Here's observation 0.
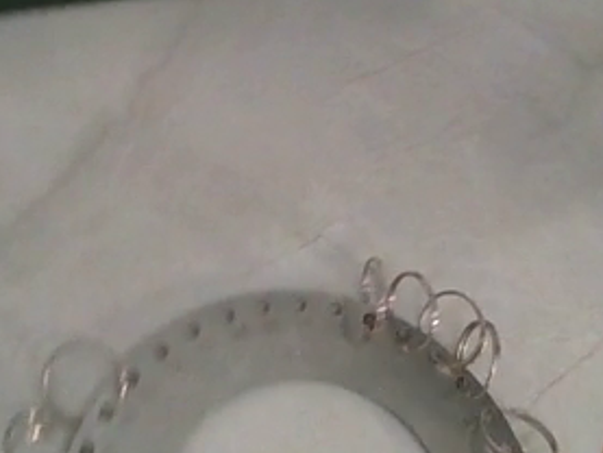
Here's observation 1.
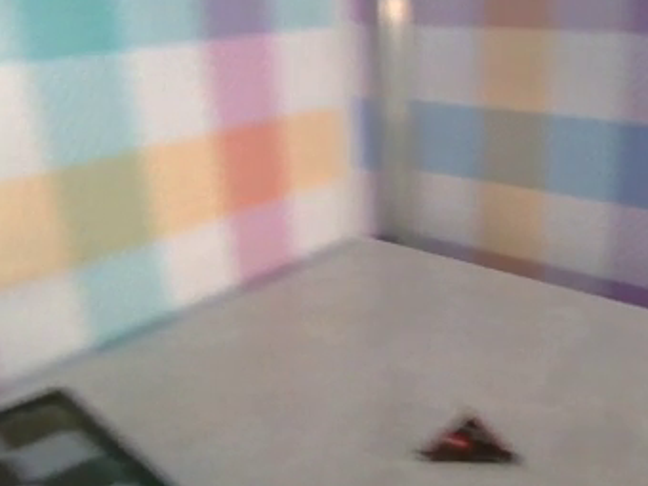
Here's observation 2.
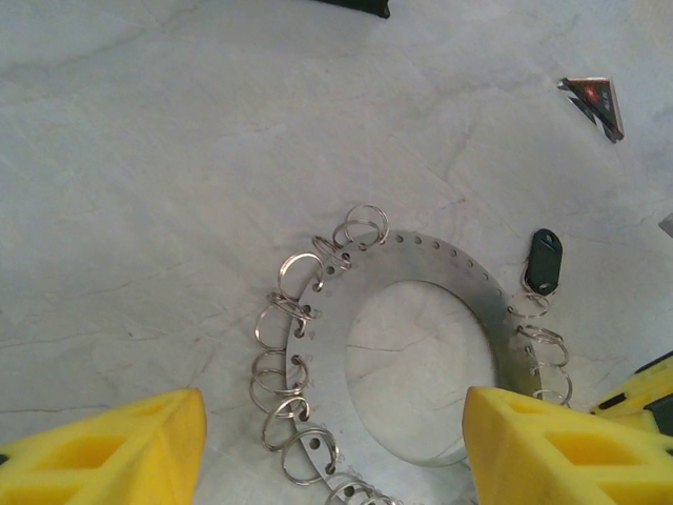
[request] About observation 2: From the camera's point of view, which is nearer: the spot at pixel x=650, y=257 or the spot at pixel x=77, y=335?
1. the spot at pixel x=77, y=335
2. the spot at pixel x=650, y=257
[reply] 1
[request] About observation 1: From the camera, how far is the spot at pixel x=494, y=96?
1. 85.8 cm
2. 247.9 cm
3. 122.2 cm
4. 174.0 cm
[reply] 1
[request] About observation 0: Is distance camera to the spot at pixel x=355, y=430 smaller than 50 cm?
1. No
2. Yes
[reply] 2
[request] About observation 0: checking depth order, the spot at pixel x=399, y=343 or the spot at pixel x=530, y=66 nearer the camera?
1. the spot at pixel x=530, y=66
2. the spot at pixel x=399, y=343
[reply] 2
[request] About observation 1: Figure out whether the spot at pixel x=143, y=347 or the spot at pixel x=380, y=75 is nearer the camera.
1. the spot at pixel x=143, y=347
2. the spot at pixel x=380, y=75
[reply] 1
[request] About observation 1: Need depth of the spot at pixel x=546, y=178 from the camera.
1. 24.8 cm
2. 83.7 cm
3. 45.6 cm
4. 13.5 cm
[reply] 2
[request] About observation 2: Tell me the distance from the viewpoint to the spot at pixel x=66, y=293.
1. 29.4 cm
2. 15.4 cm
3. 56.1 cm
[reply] 2
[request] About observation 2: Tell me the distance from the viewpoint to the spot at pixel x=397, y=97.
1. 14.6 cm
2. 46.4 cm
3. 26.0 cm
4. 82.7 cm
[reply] 3
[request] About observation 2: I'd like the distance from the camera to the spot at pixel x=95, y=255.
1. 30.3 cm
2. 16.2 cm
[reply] 2
